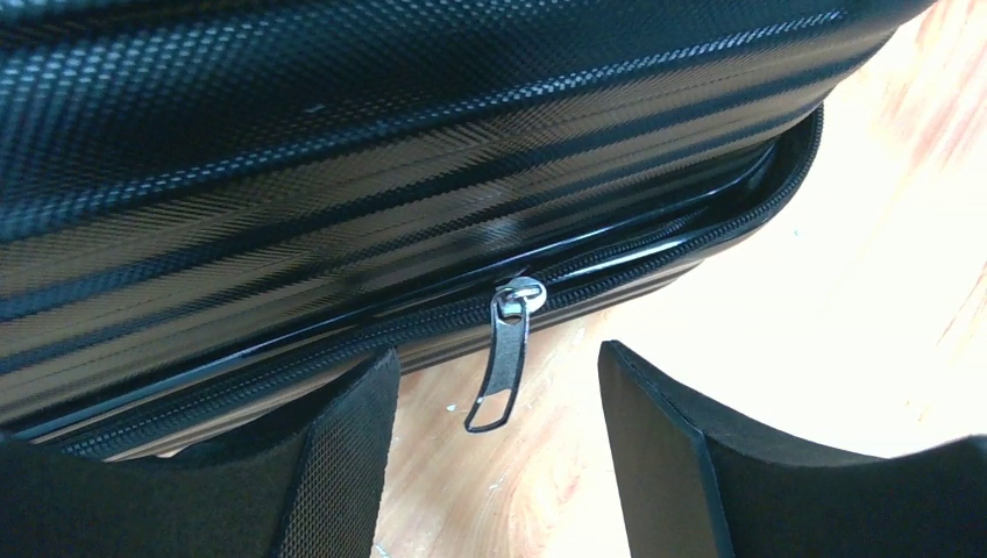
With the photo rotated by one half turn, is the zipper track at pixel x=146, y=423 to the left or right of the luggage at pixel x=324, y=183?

right

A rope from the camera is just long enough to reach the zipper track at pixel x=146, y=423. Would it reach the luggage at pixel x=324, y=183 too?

yes

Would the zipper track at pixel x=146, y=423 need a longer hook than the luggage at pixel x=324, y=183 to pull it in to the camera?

yes

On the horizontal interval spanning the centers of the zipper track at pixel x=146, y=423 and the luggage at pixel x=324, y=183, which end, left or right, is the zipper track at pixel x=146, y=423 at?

left

